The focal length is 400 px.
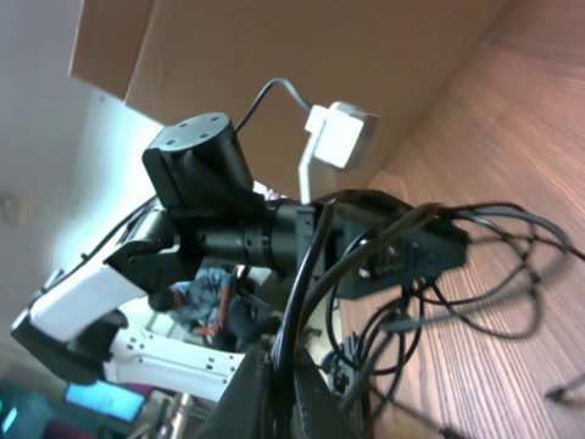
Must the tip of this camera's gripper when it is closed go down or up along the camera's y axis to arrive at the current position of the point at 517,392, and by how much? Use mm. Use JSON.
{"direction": "down", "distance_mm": 126}

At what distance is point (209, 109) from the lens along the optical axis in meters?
0.894

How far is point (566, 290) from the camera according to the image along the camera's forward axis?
0.377 meters

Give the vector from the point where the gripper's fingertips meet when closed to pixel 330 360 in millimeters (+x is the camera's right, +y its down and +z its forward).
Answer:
(66, 197, 556)

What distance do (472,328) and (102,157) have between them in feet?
8.565

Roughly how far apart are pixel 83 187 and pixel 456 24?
2.641m

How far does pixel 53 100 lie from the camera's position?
2.409 metres

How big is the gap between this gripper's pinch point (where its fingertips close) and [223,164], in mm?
205

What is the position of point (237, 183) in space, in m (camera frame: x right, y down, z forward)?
(-0.042, -0.027, 0.294)

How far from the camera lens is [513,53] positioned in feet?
2.117

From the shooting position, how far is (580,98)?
18.60 inches

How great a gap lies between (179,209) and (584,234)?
379mm

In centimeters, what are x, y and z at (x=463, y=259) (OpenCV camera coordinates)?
(10.5, 2.4, 24.5)

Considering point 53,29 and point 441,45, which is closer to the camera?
point 441,45

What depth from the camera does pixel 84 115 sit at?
242.6 centimetres

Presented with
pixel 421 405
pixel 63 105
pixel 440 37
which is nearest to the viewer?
pixel 421 405

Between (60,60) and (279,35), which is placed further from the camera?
(60,60)

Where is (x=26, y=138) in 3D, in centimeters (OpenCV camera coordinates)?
(-178.9, -54.5, 257.0)

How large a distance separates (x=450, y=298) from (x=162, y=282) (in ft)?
1.200

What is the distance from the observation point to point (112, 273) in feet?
1.150

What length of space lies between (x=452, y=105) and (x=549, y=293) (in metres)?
0.463

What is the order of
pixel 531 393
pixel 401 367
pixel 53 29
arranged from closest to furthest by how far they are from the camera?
pixel 531 393, pixel 401 367, pixel 53 29

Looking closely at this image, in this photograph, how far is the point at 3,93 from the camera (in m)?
2.416

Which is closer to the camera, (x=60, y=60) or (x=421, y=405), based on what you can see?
(x=421, y=405)

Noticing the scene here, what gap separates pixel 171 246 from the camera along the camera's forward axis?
1.053 feet

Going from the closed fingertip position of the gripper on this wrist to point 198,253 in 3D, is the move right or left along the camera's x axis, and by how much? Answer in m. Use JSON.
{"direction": "left", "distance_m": 0.076}

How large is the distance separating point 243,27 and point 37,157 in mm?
2483
